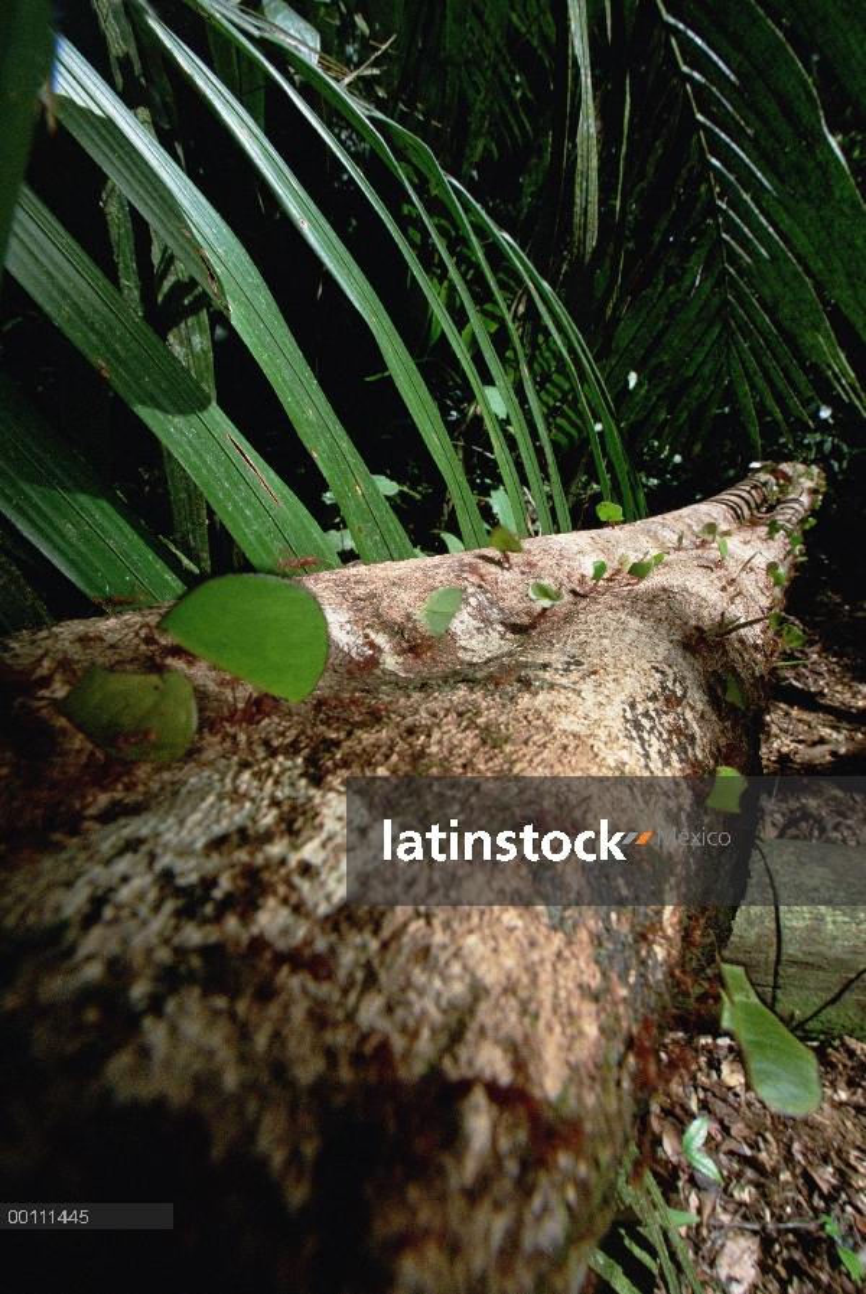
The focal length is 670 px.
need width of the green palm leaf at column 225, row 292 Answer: 1.1 in
